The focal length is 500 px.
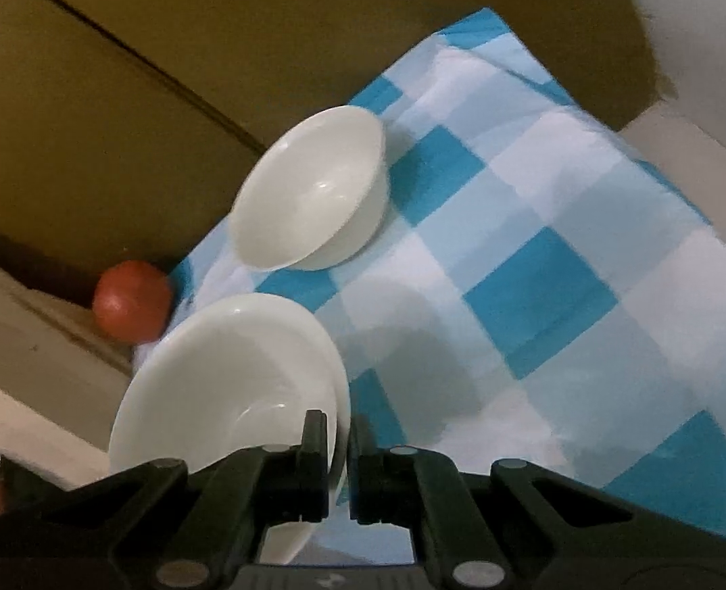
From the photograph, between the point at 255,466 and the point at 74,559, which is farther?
the point at 255,466

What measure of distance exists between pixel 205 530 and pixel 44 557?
0.078 ft

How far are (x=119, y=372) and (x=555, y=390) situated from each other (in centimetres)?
33.8

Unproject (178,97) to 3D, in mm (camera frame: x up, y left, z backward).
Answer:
(145, 132, -332)

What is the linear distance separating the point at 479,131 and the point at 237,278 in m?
0.193

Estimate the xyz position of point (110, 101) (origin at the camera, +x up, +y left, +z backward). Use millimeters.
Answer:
(142, 179, -312)

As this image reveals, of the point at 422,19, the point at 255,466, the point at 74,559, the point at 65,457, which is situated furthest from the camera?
the point at 422,19

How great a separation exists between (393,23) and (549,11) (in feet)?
0.485

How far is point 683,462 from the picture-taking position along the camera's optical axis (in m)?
0.145

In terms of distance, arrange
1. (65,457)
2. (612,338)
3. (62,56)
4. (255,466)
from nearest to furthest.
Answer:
1. (255,466)
2. (612,338)
3. (62,56)
4. (65,457)

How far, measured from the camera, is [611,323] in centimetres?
18.5

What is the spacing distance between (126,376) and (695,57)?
594mm

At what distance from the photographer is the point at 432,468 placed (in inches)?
3.64

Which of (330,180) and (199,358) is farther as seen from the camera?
(330,180)

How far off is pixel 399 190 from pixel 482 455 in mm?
162

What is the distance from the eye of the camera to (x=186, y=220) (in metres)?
0.401

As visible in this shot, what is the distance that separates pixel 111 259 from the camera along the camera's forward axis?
0.398 m

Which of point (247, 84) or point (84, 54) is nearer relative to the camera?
point (84, 54)

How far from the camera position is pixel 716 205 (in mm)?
427

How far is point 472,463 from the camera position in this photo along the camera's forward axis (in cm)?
19.5

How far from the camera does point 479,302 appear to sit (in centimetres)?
22.7

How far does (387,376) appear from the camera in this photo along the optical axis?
240mm

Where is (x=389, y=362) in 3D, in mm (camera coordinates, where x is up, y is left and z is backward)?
(-32, -13, -242)
